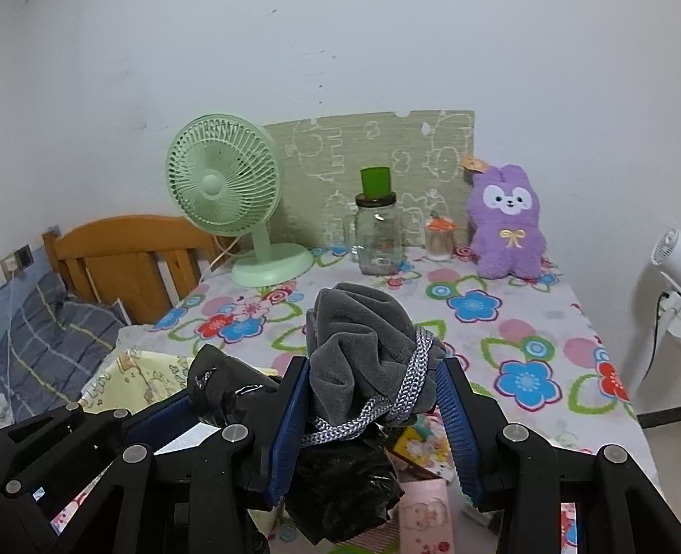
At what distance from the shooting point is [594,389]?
29.8 centimetres

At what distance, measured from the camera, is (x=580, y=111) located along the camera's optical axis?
1.646 feet

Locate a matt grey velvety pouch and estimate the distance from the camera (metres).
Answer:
(358, 338), 0.112 metres

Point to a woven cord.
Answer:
(404, 389)

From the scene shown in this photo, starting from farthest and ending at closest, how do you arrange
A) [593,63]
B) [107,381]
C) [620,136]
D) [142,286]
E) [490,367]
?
[142,286], [620,136], [593,63], [490,367], [107,381]

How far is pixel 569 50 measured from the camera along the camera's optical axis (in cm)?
45.1

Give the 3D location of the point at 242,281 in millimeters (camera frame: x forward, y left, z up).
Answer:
(659, 193, -9)

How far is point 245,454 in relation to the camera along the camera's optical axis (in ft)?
0.243

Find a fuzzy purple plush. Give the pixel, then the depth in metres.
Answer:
(508, 226), 0.531 metres

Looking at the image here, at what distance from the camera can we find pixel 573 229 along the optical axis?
2.006ft

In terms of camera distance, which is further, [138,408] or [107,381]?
[138,408]

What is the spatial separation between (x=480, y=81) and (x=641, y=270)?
584mm

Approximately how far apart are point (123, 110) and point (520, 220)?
1006 millimetres

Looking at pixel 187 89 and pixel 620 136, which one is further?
pixel 187 89

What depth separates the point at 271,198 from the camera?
0.550 metres

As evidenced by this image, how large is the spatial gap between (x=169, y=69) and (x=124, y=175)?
33.4cm

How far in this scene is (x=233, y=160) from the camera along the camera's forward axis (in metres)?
0.495

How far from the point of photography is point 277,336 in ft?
1.614

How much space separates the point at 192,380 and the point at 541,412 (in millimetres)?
329

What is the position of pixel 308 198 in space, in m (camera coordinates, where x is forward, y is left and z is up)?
(0.739, 0.072, 0.171)

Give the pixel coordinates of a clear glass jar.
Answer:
(377, 235)
